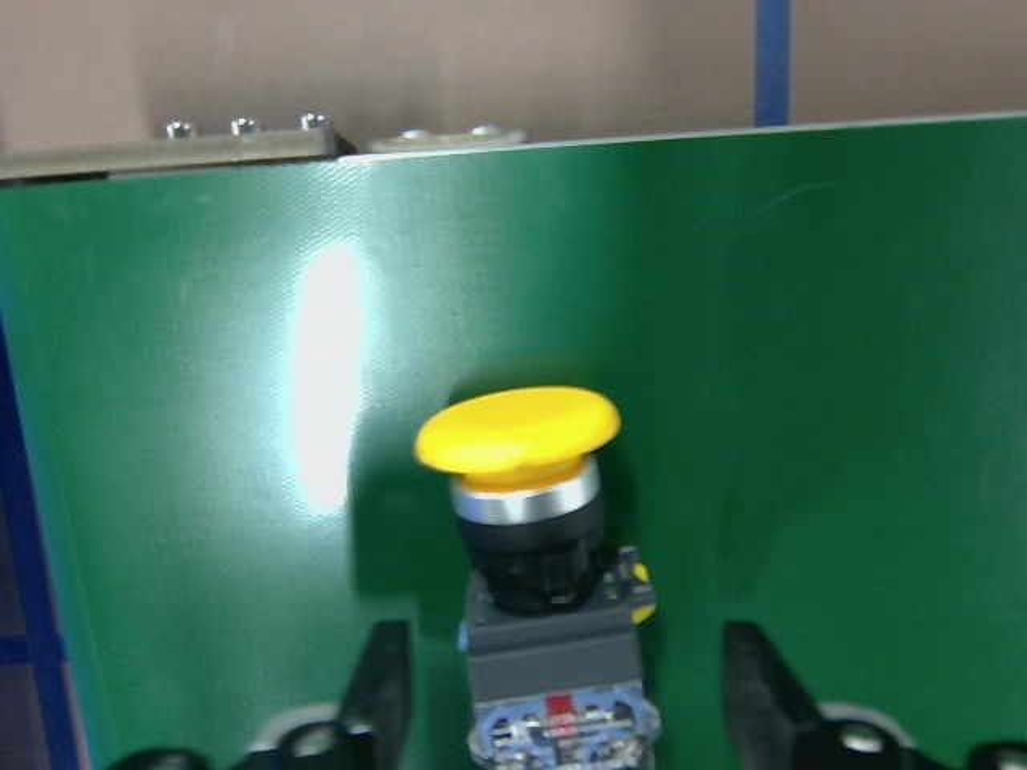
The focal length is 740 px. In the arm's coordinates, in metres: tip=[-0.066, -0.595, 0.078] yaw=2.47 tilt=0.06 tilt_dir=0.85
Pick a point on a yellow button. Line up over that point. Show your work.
Yellow button: pixel (525, 437)
Going straight down, the gripper lands at: (575, 653)
Offset right in the image ≈ -0.011 m
Offset up in the image ≈ 0.050 m
Image right, in the arm's axes = (cos(yaw), sin(yaw)) = (cos(2.47), sin(2.47)) = (-0.783, 0.622)
Image up, in the arm's axes = (-sin(yaw), cos(yaw)) = (-0.622, -0.783)
Move = offset right × image right + offset up × image up = -0.011 × (-0.783, 0.622) + 0.050 × (-0.622, -0.783) = (-0.022, -0.046) m
Target = tip + move = (-0.066, -0.595) + (-0.022, -0.046) = (-0.088, -0.641) m
Length of the move = √((-0.022)² + (-0.046)²) = 0.051 m
Lined up before the move (within 0.02 m)? 0.051 ≥ 0.02, so no
